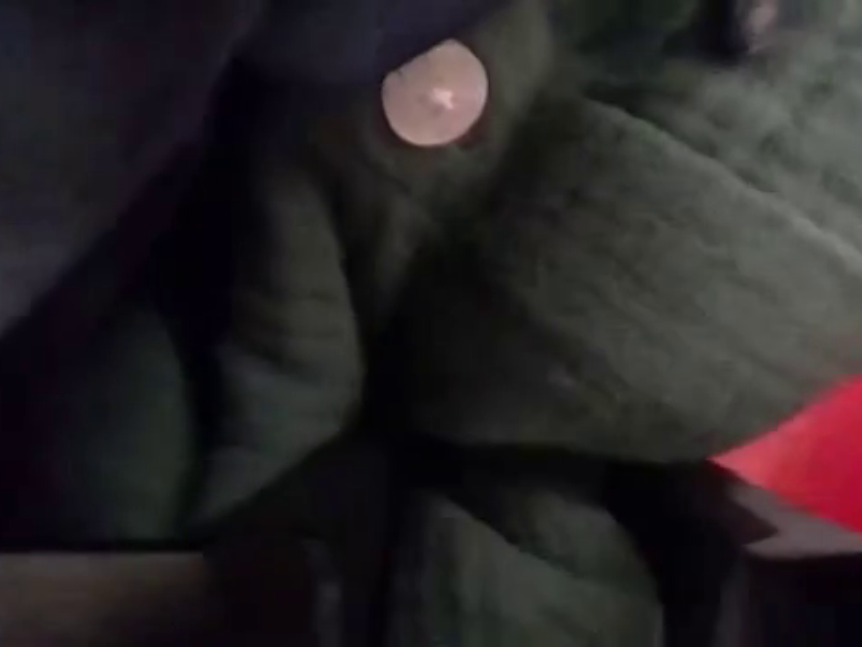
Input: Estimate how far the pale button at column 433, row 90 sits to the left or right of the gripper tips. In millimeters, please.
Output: 10 left
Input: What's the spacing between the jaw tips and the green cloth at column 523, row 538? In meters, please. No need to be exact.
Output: 0.03
